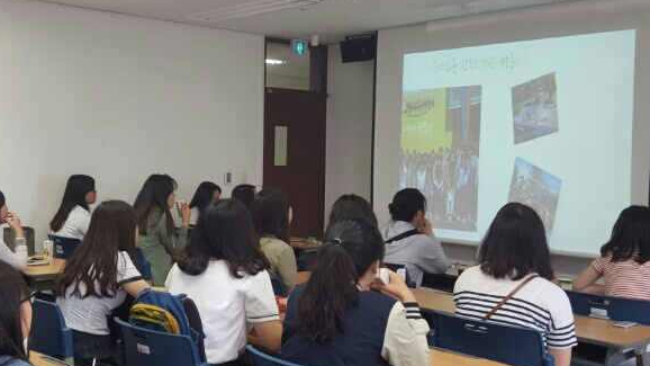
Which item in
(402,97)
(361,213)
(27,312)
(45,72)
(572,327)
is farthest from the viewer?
(402,97)

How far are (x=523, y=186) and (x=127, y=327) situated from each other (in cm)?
477

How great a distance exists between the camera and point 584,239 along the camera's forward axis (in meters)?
6.60

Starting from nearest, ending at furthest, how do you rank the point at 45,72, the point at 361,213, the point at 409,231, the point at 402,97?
the point at 361,213
the point at 409,231
the point at 45,72
the point at 402,97

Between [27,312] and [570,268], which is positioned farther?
[570,268]

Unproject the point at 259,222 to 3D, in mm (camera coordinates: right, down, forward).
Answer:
(-393, 234, 4407)

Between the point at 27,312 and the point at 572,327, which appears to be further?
the point at 572,327

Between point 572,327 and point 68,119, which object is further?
point 68,119

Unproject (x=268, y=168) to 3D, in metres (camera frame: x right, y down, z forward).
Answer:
(-0.65, -0.17, 8.49)

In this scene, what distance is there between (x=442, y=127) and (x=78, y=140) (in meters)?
3.51

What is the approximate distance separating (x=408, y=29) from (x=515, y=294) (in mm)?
4911

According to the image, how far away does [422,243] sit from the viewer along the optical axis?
191 inches

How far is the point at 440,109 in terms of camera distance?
7.48 metres

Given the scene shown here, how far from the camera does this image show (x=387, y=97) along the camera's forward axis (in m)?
7.87

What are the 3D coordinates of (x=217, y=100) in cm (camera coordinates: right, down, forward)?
(-114, -87, 784)

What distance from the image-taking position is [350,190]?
8816 millimetres

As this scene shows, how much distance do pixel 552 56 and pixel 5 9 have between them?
15.6 feet

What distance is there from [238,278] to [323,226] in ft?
19.6

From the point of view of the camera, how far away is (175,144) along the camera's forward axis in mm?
7482

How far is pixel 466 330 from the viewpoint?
320 centimetres

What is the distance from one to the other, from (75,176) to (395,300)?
4.64 meters

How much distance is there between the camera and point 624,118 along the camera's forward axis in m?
6.30

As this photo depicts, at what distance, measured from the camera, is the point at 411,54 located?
7.67 meters
